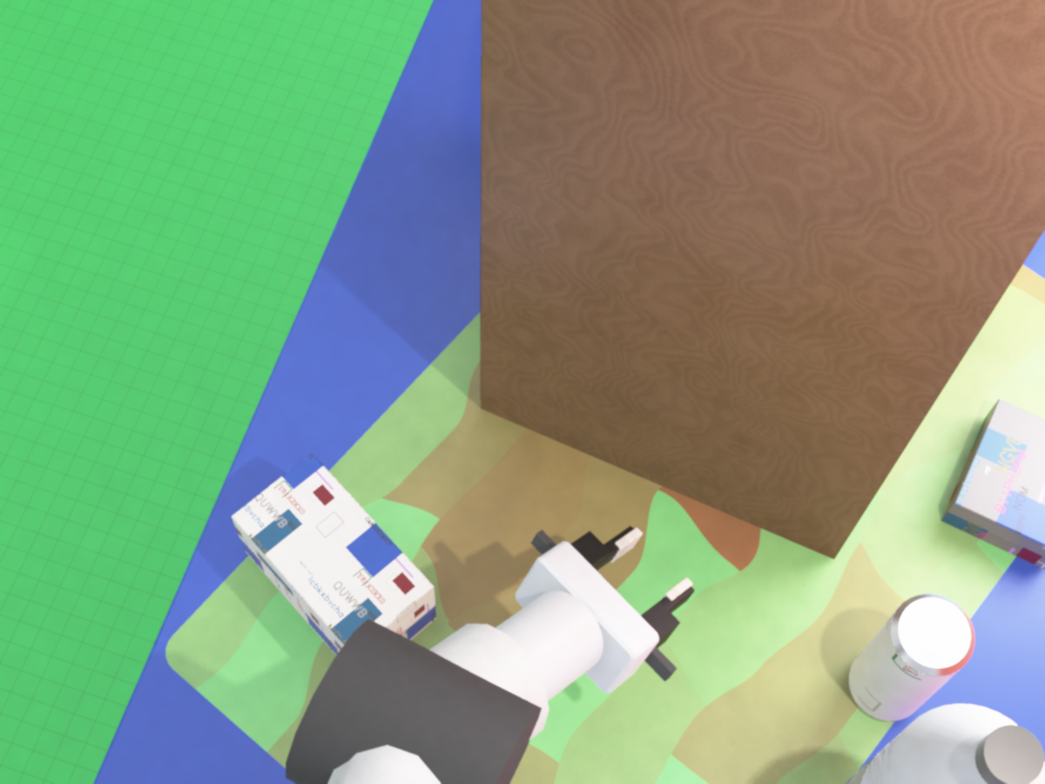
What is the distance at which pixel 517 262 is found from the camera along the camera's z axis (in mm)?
984

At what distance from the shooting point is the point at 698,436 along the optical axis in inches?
42.84

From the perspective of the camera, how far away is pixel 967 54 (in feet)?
2.159

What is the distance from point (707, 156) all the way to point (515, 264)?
213 mm

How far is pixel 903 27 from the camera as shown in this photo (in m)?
0.661

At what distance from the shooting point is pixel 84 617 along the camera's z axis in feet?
6.422

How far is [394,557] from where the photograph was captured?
1083 mm

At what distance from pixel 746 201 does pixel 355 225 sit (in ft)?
1.695

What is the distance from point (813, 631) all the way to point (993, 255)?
1.462ft

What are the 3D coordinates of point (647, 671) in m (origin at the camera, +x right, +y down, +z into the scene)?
(0.087, 0.195, 1.133)

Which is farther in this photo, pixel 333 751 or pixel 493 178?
pixel 493 178

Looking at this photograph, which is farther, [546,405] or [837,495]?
[546,405]

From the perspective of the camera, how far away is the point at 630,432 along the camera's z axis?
1.131 metres

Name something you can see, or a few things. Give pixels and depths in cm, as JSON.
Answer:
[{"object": "box", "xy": [333, 557], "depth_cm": 108.1}]

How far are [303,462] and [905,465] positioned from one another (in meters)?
0.443

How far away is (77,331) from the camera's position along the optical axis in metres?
2.113

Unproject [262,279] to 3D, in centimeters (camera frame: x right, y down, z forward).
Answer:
(-34.5, -15.0, 215.1)

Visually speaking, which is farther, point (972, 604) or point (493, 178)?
point (972, 604)
